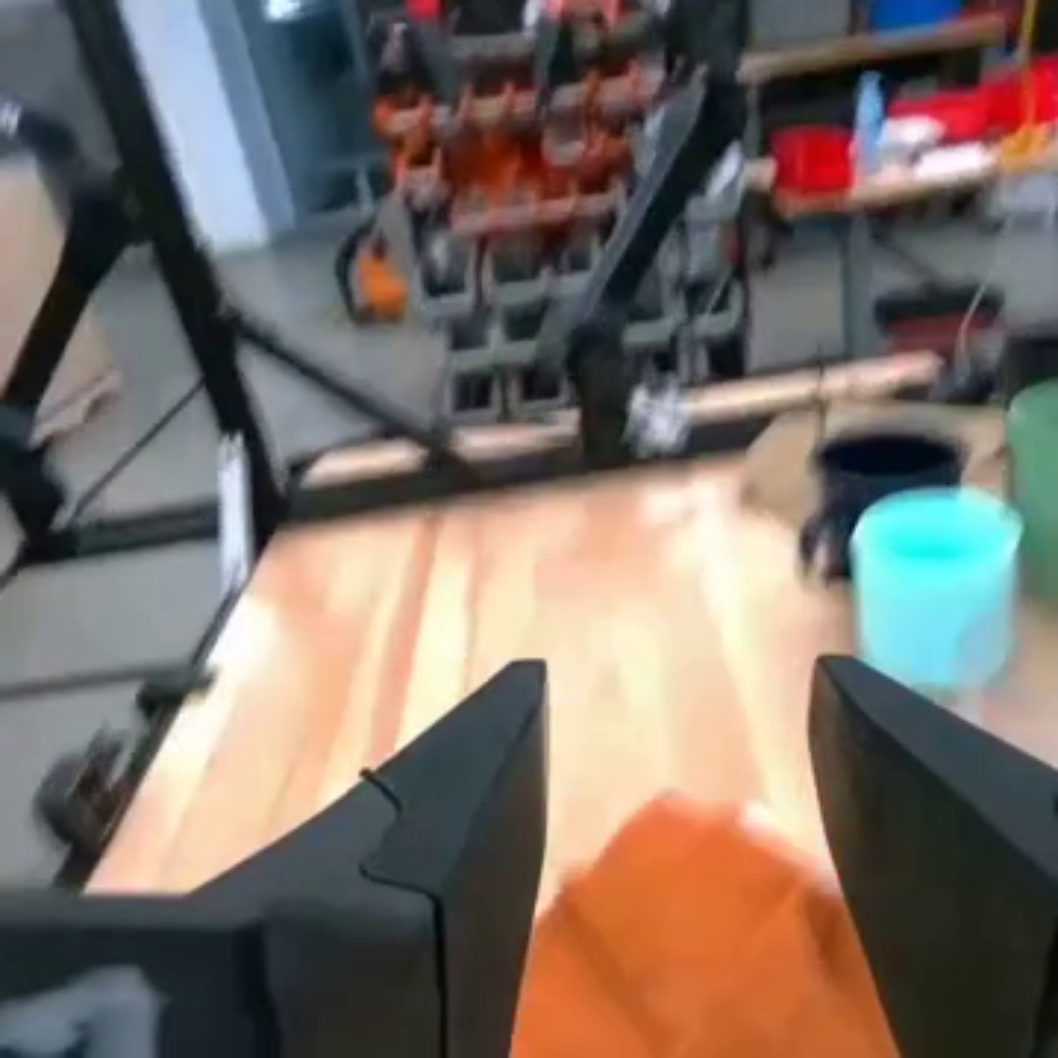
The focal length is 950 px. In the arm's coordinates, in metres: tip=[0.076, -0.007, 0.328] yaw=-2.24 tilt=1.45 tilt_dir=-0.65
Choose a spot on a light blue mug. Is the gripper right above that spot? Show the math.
Light blue mug: at (936, 592)
Where the gripper would land: below the image
Offset right in the image ≈ 0.135 m
Offset up in the image ≈ 0.335 m
Image right, in the arm's axes = (cos(yaw), sin(yaw)) = (cos(-2.24), sin(-2.24)) = (-0.620, -0.784)
Image up, in the arm's axes = (-sin(yaw), cos(yaw)) = (0.784, -0.620)
Move = offset right × image right + offset up × image up = 0.135 × (-0.620, -0.784) + 0.335 × (0.784, -0.620) = (0.179, -0.314) m
Target = tip + move = (0.076, -0.007) + (0.179, -0.314) = (0.255, -0.321) m
Length of the move = √(0.179² + (-0.314)²) = 0.361 m
Lined up (within 0.02 m)? 0.361 ≥ 0.02, so no
